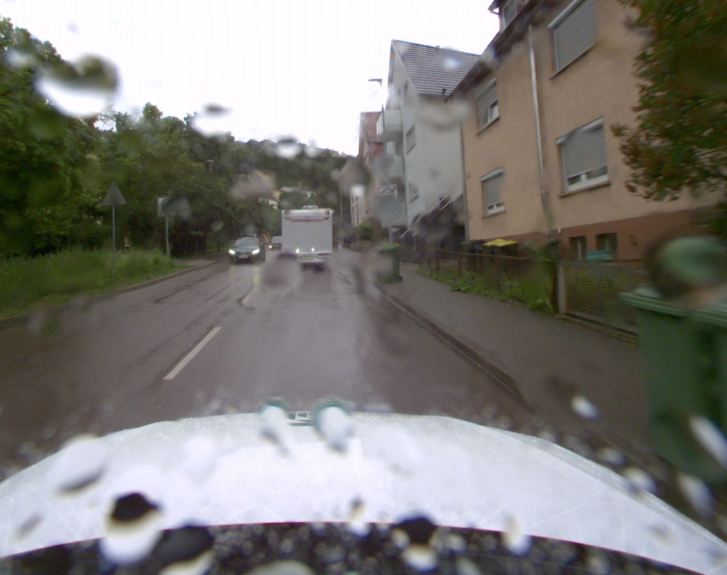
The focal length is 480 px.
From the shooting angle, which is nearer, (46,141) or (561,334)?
(561,334)

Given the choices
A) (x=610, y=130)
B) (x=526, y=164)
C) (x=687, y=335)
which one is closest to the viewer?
(x=687, y=335)

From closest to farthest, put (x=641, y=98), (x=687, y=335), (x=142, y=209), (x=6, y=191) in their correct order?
(x=687, y=335) < (x=641, y=98) < (x=6, y=191) < (x=142, y=209)

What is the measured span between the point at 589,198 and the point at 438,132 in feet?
47.6

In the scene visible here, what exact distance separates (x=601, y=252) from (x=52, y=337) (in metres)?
9.80

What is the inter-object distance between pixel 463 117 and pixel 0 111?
14858 millimetres

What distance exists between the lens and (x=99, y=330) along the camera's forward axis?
7499 mm

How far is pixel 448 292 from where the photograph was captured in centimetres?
1149

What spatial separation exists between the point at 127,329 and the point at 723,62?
27.4ft

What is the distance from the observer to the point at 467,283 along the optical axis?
38.7 ft

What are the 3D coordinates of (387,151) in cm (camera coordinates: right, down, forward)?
(156, -936, 3318)

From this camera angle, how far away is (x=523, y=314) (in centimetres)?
824

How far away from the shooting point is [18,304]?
909 centimetres

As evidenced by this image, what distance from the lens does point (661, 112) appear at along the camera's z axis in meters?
5.20

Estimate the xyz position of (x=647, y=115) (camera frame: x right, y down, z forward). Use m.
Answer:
(2.87, -1.76, 5.18)

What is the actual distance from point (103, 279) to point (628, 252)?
12903 mm

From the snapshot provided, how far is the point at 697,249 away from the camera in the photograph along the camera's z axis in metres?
8.20

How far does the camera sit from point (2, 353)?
19.6ft

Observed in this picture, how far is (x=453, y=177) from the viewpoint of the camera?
80.5 ft

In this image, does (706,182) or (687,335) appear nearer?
(687,335)

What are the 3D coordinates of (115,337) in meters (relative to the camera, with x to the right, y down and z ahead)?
(-3.84, 0.76, 7.14)

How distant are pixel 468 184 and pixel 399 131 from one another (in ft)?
37.6

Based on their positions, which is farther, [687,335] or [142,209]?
[142,209]
